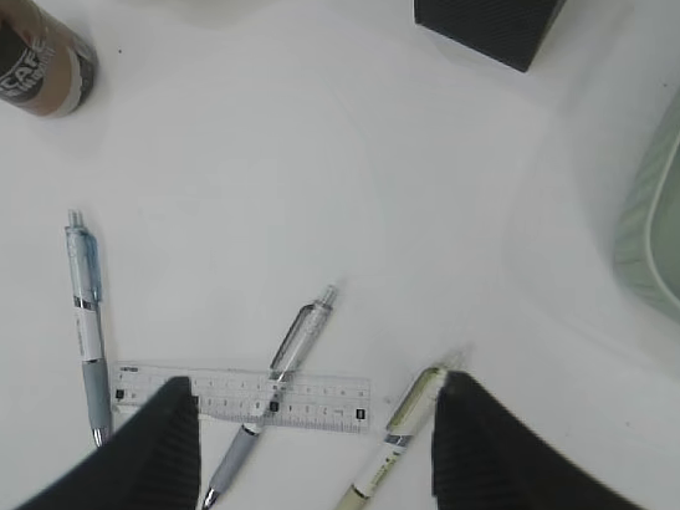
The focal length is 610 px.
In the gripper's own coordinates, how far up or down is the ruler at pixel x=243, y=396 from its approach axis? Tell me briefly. Should be 5.6 inches down.
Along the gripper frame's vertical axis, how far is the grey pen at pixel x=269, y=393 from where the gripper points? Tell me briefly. Move 5.4 inches down.
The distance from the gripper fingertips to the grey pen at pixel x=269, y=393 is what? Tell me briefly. Around 9.1 inches, I'd say.
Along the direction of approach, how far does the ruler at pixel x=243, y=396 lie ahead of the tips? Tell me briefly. 7.5 inches forward.
